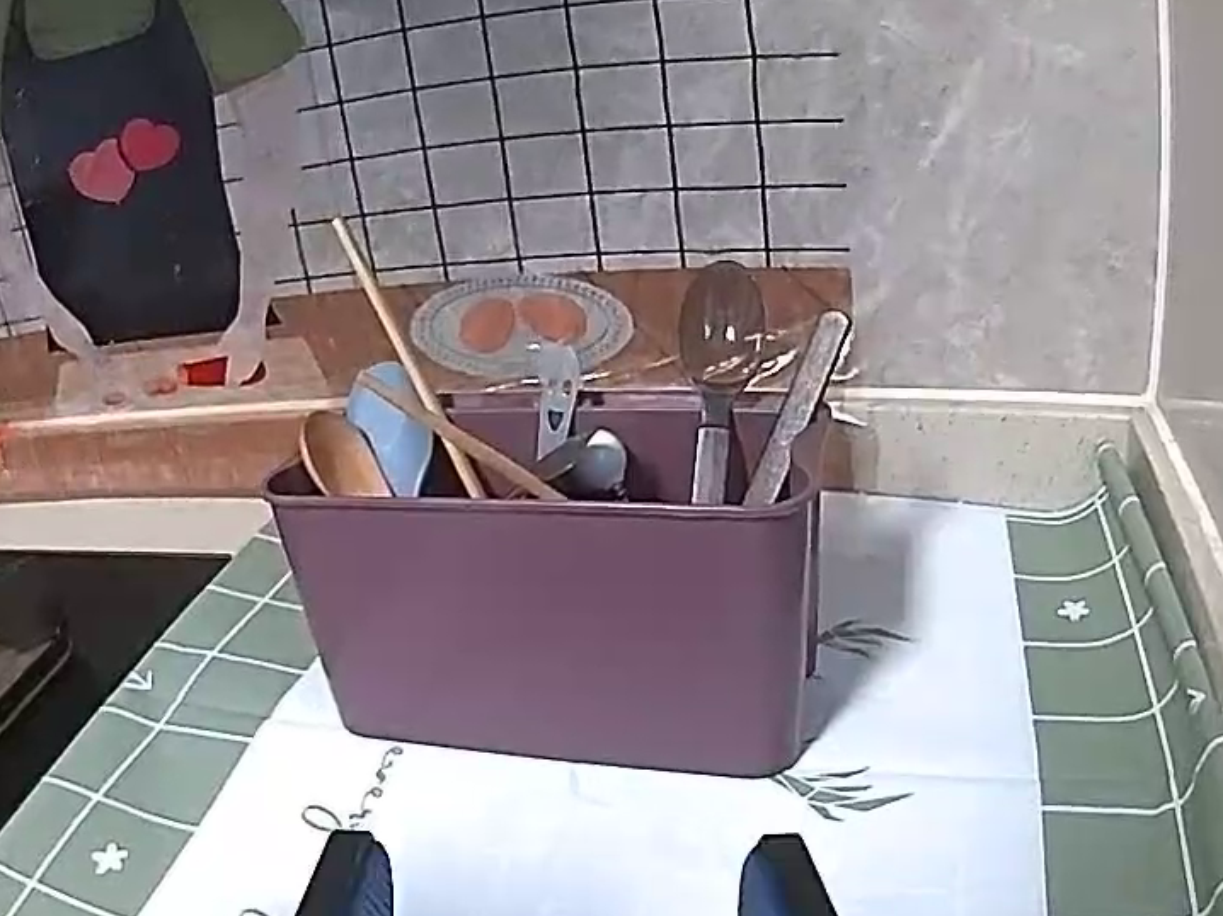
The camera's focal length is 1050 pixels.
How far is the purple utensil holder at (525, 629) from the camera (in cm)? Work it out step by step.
True span ~ 18.2 cm
Edges: (286, 553), (812, 595)
Apparent span = sqrt((812 - 286)**2 + (595 - 553)**2) = 528 px
Depth = focal length * true span / apparent span = 1050 * 18.2 / 528 = 36.2 cm
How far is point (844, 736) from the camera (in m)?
0.37
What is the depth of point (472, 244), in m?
0.50
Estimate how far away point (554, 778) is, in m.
0.37
